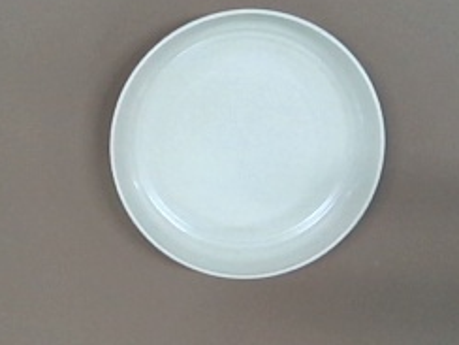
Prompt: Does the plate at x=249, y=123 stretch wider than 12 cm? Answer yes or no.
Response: Yes.

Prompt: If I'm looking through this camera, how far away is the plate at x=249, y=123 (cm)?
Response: 53.9

